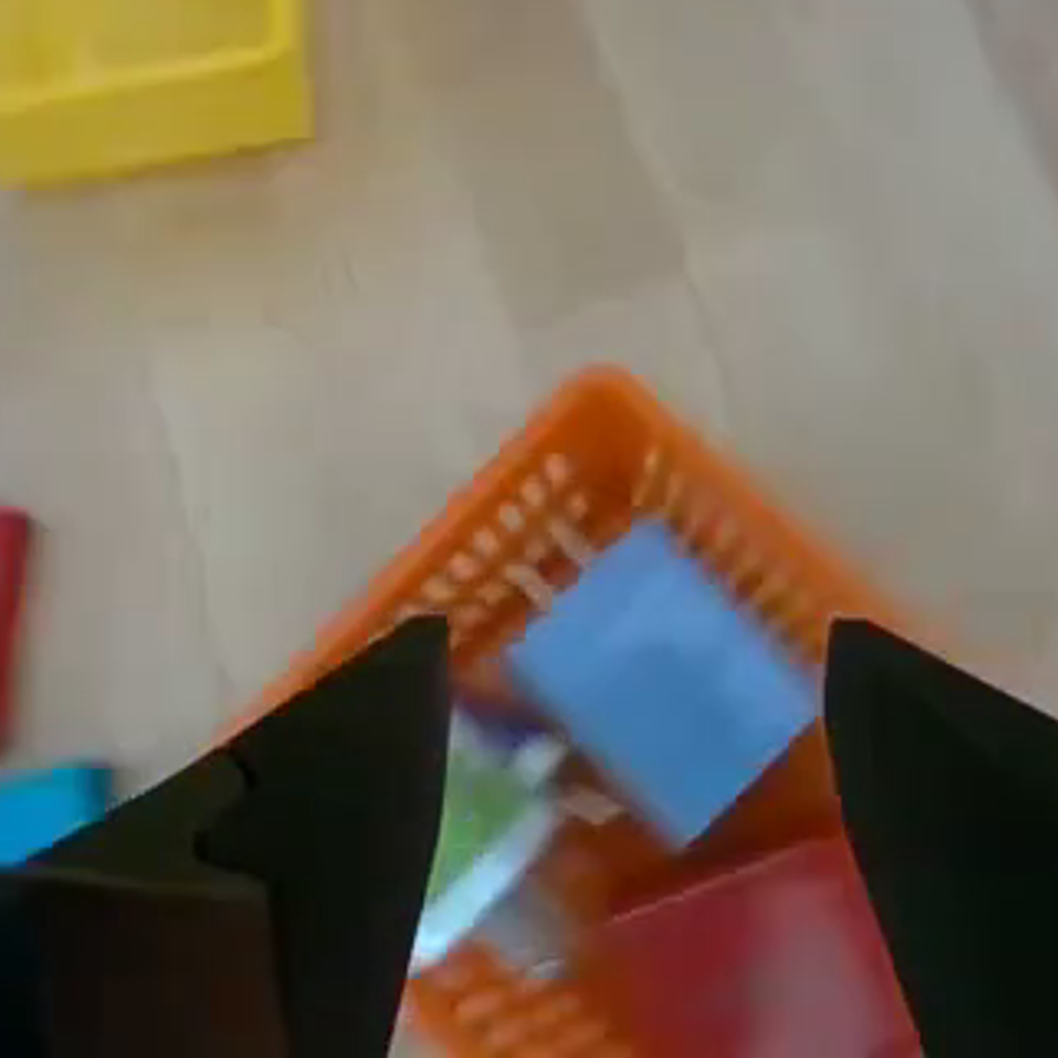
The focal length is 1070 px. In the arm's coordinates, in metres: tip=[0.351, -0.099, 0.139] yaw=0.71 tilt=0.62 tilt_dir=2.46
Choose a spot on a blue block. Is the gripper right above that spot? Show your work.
Blue block: pixel (655, 681)
Going straight down, the gripper lands at: (656, 715)
Error right in the picture ≈ 0.000 m
Error up in the picture ≈ 0.006 m
Picture right, in the arm's axes = (cos(yaw), sin(yaw)) = (cos(0.71), sin(0.71)) = (0.758, 0.652)
Picture up, in the arm's axes = (-sin(yaw), cos(yaw)) = (-0.652, 0.758)
Move = error right × picture right + error up × picture up = 0.000 × (0.758, 0.652) + 0.006 × (-0.652, 0.758) = (-0.004, 0.005) m
New position = tip + move = (0.351, -0.099) + (-0.004, 0.005) = (0.347, -0.094) m
Length of the move = √((-0.004)² + 0.005²) = 0.006 m
Lined up (within 0.02 m)? 0.006 < 0.02, so yes
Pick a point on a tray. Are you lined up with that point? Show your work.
Tray: pixel (596, 448)
Going straight down, the gripper lands at: (656, 715)
Error right in the picture ≈ -0.010 m
Error up in the picture ≈ 0.054 m
Picture right, in the arm's axes = (cos(yaw), sin(yaw)) = (cos(0.71), sin(0.71)) = (0.758, 0.652)
Picture up, in the arm's axes = (-sin(yaw), cos(yaw)) = (-0.652, 0.758)
Move = error right × picture right + error up × picture up = -0.010 × (0.758, 0.652) + 0.054 × (-0.652, 0.758) = (-0.043, 0.034) m
New position = tip + move = (0.351, -0.099) + (-0.043, 0.034) = (0.308, -0.065) m
Length of the move = √((-0.043)² + 0.034²) = 0.055 m
Lined up (within 0.02 m)? 0.055 ≥ 0.02, so no
